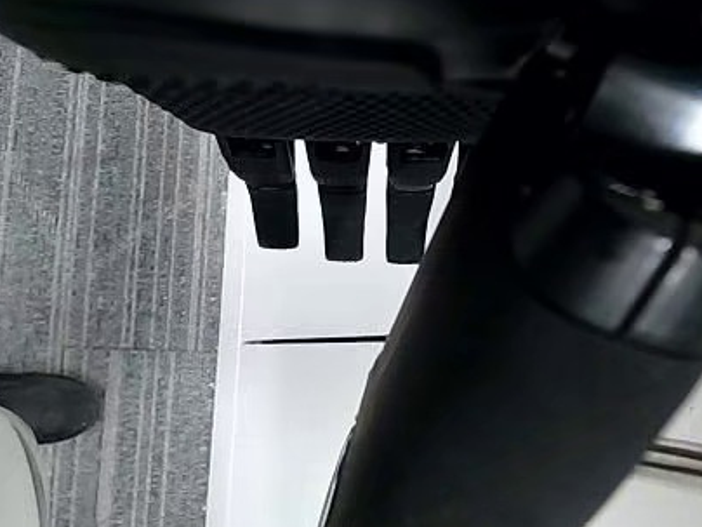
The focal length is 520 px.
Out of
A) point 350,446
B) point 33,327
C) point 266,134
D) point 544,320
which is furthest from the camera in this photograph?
point 33,327

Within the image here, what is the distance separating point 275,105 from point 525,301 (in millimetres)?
49

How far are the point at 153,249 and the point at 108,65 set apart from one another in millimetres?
553

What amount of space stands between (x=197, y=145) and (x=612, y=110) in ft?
2.021

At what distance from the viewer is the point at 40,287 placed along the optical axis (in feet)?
1.742

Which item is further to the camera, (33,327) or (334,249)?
(33,327)

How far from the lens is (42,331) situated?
52.7 cm

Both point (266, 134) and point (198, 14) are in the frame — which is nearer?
point (198, 14)

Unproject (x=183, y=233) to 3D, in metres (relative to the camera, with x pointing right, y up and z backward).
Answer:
(-0.186, 0.032, -0.594)

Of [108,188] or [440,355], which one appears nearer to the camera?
[440,355]

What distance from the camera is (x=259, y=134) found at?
0.285 ft

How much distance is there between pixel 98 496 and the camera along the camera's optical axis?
527mm

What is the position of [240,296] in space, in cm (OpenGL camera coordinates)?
(-11.1, -3.4, -53.4)

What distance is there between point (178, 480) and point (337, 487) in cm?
56.7

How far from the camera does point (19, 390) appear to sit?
0.487 metres

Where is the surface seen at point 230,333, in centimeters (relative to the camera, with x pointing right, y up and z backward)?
(-12.8, -7.4, -55.8)

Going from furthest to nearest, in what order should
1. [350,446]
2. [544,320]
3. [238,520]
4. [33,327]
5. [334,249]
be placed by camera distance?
[33,327] → [238,520] → [334,249] → [350,446] → [544,320]

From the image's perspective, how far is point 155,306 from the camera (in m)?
0.573

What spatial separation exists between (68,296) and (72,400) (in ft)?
0.341

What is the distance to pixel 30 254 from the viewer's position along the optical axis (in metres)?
0.531

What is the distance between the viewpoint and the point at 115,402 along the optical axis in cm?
54.5

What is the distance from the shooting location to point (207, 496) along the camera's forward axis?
1.876 ft
